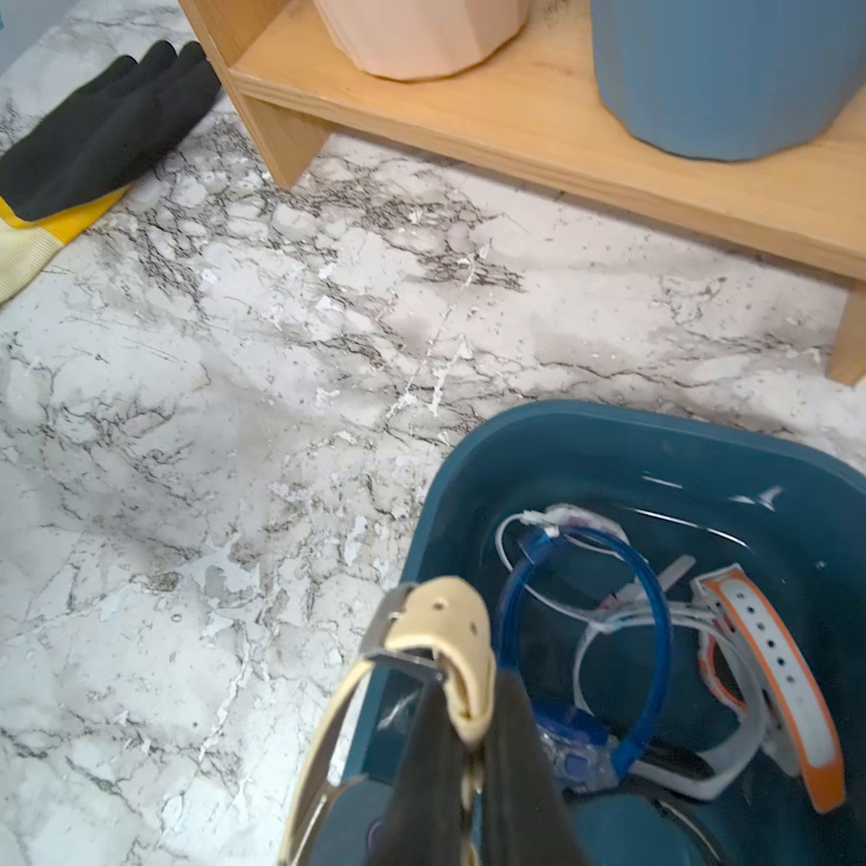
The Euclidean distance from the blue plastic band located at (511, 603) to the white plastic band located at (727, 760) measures 9.2 centimetres.
